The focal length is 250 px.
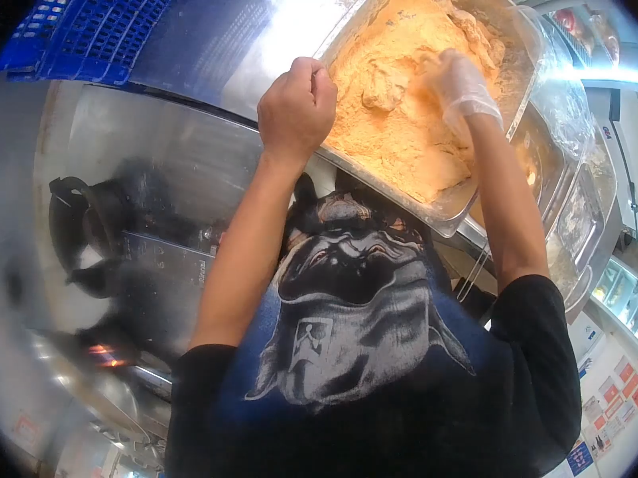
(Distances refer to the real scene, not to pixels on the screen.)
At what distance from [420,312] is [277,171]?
0.219 meters

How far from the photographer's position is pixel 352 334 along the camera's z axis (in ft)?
0.448

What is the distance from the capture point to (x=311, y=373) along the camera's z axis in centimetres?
11.8

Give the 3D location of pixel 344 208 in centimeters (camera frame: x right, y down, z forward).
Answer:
(3.9, -4.8, 37.2)

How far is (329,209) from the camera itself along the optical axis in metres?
0.383

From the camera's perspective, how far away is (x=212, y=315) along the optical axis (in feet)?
0.872

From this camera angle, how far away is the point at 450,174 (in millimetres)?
367

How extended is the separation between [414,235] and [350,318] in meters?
0.260

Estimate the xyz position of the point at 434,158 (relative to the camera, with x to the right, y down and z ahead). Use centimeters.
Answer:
(19.6, -13.8, 36.9)

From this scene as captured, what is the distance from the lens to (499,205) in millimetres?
263

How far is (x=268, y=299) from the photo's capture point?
0.260 meters

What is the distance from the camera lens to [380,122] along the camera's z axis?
400 mm

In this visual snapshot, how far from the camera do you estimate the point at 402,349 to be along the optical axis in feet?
0.332

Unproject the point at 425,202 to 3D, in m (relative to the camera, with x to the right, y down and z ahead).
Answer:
(0.189, -0.066, 0.407)
